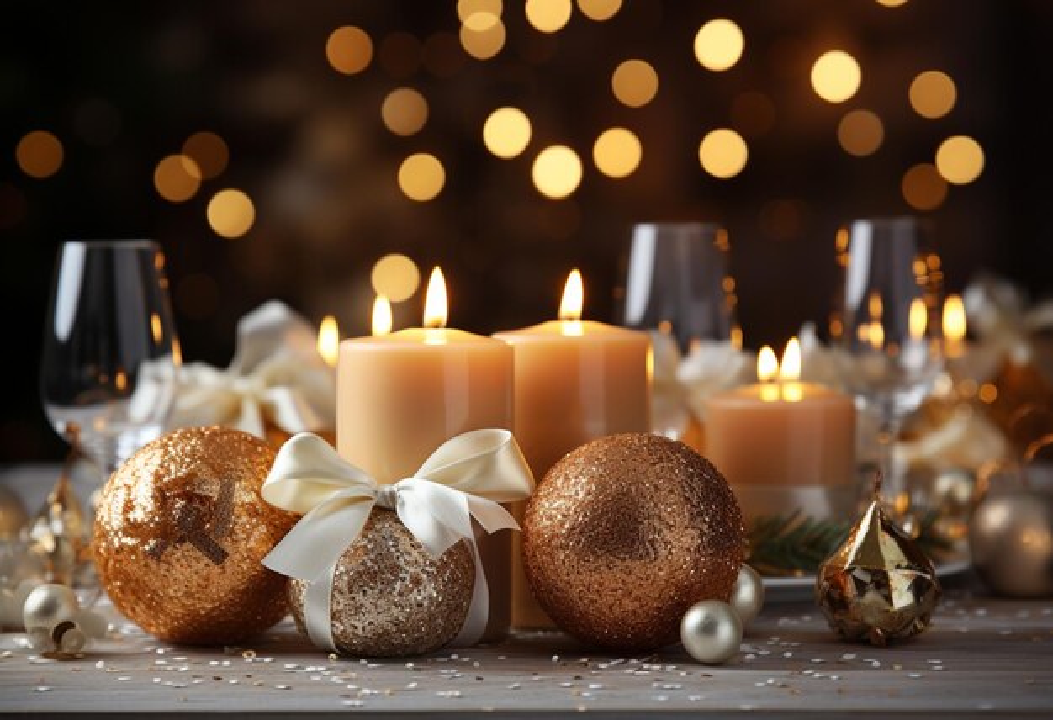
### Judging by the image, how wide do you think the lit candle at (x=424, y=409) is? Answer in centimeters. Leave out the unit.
7.9

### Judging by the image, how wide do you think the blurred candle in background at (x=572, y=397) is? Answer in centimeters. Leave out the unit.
6.1

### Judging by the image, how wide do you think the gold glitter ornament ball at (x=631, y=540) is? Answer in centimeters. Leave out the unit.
8.6

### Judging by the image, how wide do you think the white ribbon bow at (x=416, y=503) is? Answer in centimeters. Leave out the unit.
11.1

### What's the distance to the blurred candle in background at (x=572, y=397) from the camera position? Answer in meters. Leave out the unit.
1.048

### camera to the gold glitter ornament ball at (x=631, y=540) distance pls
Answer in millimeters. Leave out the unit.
963

